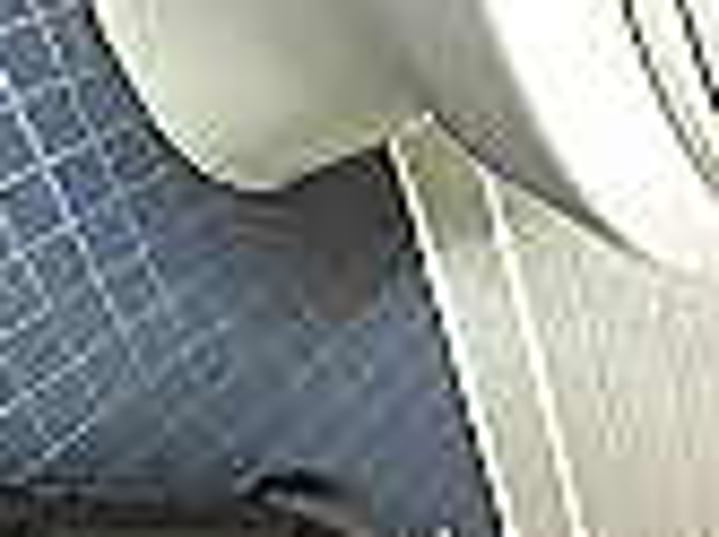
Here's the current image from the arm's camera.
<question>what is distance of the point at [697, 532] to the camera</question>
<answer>0.958 meters.</answer>
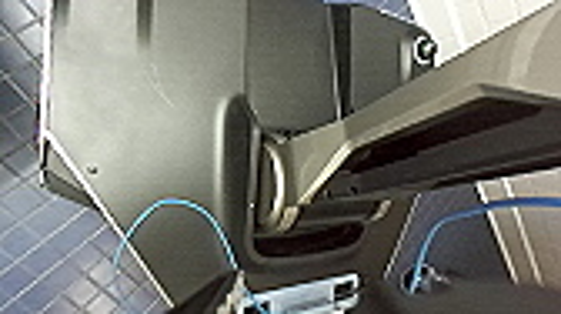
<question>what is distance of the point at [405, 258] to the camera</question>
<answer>1.044 meters.</answer>
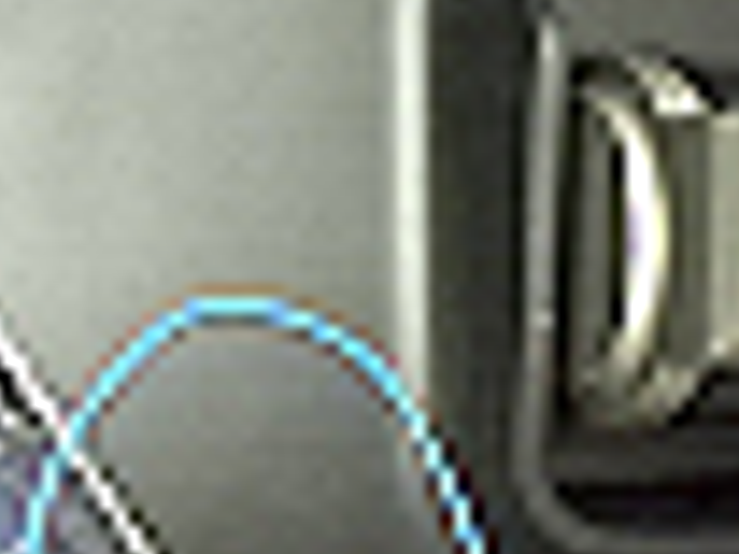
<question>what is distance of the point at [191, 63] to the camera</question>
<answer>0.421 meters.</answer>
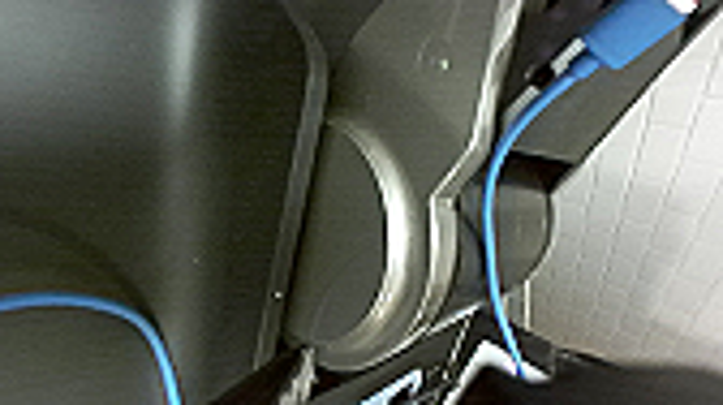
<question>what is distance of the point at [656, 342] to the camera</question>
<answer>1.254 meters.</answer>
